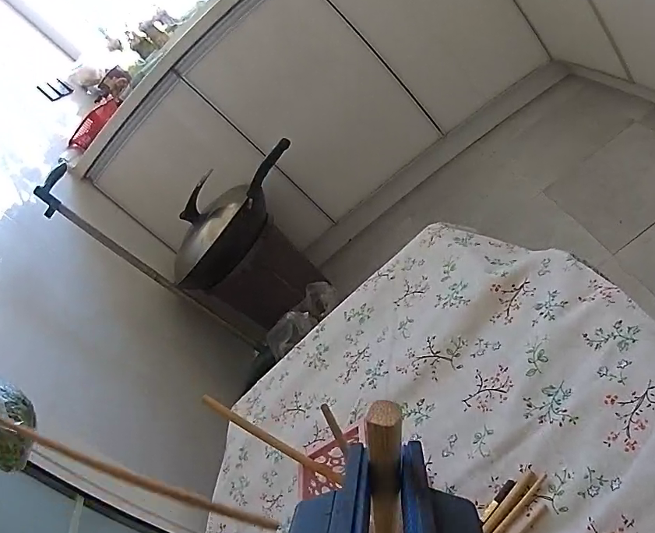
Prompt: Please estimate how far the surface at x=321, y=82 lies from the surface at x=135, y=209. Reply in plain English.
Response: That's roughly 0.62 meters.

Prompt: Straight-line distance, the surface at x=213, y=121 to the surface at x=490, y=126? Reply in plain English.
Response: It's about 0.77 meters.

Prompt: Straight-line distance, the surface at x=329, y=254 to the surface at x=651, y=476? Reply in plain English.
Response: They're about 1.24 meters apart.

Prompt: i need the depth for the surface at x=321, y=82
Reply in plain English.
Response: Maybe 1.21 meters.

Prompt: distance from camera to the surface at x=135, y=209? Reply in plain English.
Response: Close to 1.32 meters.

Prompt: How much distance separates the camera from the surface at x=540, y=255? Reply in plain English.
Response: 0.50 meters from the camera.

